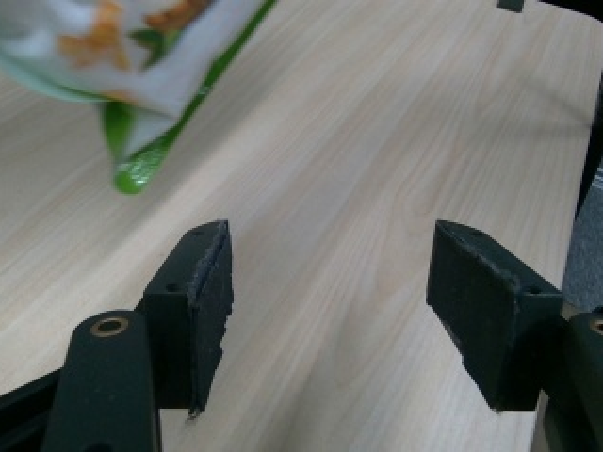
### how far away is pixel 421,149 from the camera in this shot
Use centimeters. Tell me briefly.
Looks like 23.5cm.

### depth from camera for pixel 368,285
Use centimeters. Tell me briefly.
About 17.9cm from the camera.

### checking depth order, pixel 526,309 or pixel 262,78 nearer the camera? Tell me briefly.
Closer: pixel 526,309

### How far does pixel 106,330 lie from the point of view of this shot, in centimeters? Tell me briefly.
Estimated at 6.8cm.

